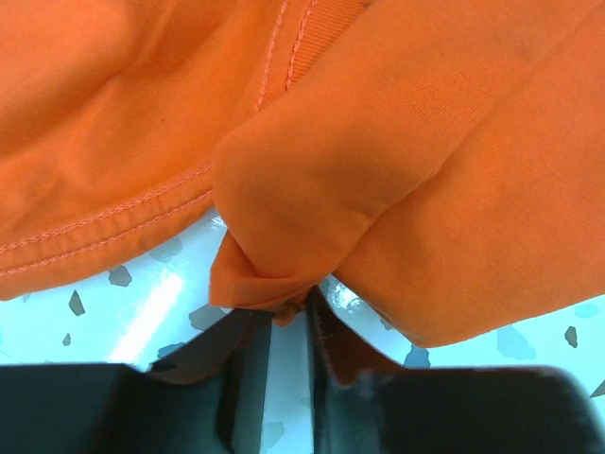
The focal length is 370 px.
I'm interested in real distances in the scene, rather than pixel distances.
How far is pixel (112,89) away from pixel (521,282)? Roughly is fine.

14 centimeters

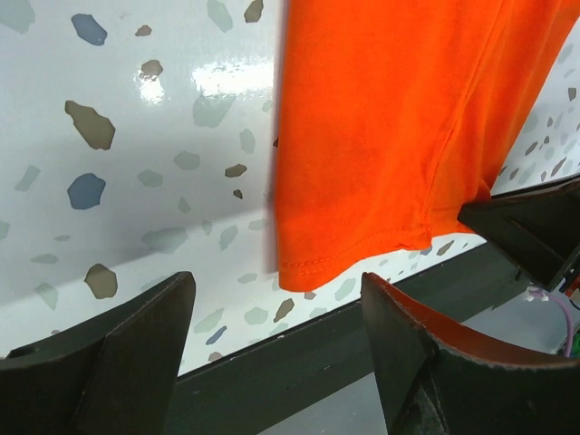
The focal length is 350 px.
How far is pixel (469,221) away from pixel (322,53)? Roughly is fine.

18 centimeters

